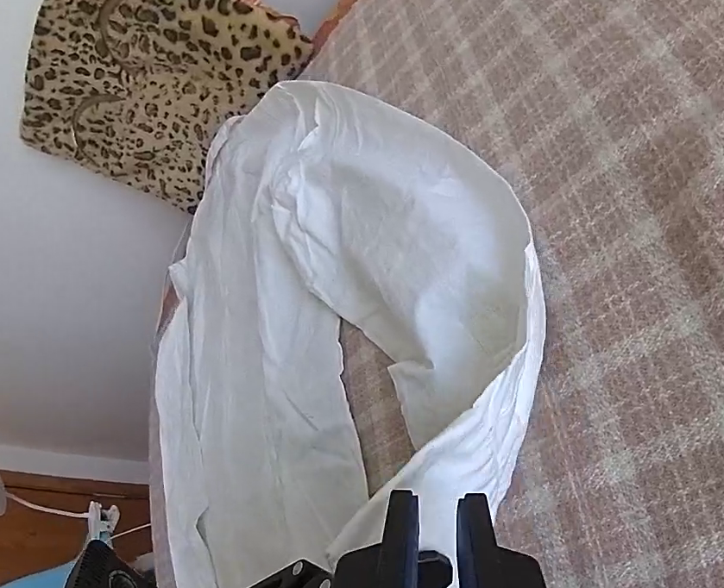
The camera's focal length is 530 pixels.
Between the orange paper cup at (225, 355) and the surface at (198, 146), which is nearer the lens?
not found
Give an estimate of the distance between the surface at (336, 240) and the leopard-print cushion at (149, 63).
0.468 meters
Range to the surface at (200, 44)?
0.588 meters
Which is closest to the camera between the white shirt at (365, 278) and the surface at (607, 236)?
the surface at (607, 236)
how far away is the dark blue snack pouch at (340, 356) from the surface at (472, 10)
not found
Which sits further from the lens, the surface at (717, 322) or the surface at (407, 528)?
the surface at (717, 322)
